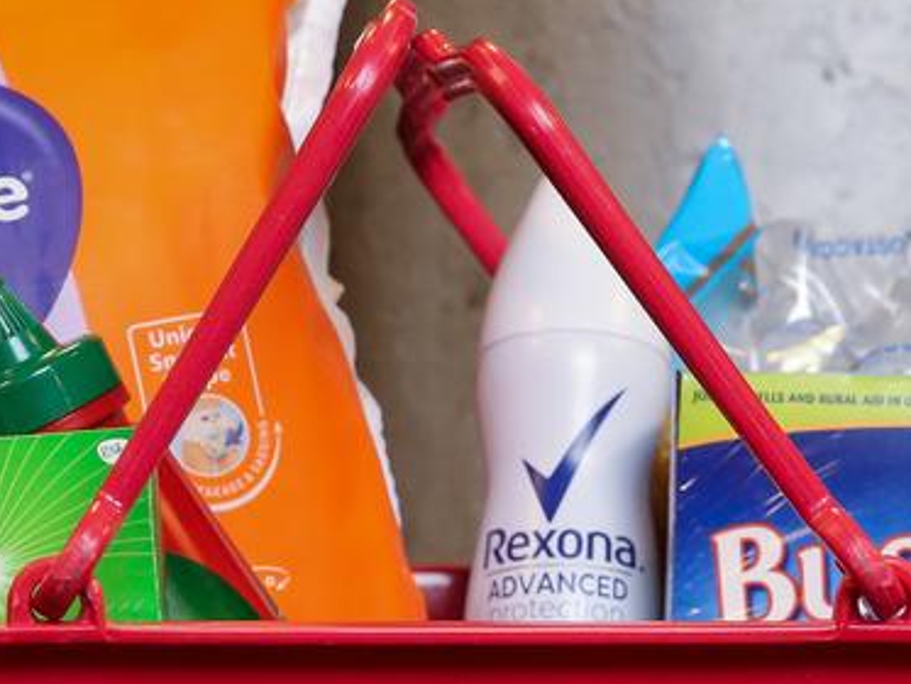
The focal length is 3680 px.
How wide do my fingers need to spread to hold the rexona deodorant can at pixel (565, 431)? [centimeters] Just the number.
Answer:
4.0
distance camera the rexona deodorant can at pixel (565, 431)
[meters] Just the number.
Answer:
0.842
